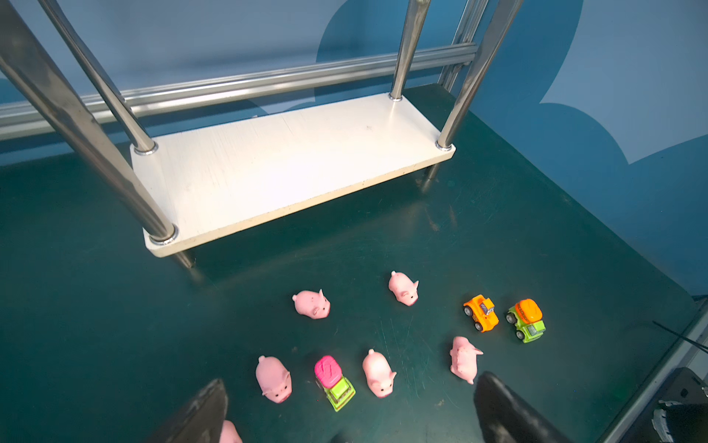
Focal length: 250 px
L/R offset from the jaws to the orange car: 18.8 cm right
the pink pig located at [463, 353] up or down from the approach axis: down
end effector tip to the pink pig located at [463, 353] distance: 26.9 cm
